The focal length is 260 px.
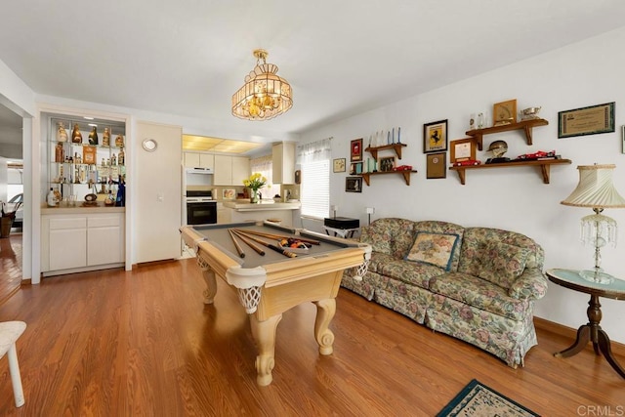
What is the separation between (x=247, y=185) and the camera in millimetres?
5594

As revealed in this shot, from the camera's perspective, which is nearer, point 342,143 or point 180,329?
point 180,329

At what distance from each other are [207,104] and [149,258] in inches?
103

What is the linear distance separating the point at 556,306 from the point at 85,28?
457 cm

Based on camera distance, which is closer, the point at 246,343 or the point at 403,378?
the point at 403,378

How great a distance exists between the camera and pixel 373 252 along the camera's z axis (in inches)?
128

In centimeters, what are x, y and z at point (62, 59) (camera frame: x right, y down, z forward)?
(-239, -143, 251)

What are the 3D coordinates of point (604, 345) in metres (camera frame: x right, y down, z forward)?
(2.05, 0.96, 1.84)

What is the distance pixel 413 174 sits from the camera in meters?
3.44

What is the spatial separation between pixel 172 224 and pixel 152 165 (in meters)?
1.00

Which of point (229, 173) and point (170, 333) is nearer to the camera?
point (170, 333)

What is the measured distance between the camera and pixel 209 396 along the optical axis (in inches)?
61.6

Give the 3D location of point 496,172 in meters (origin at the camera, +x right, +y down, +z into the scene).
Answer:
(1.89, -0.37, 2.68)

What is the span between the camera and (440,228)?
2.95 m

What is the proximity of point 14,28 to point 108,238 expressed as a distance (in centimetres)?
273

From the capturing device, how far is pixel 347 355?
1975mm

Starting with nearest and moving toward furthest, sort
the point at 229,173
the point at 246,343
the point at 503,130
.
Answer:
the point at 246,343
the point at 503,130
the point at 229,173

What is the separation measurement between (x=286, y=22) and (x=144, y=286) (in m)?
3.35

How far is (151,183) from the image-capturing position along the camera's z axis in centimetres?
421

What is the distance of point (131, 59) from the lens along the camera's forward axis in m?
2.49

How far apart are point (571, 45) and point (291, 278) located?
9.89 feet

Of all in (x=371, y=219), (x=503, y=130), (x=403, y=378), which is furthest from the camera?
(x=371, y=219)

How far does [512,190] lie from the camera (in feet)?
8.45
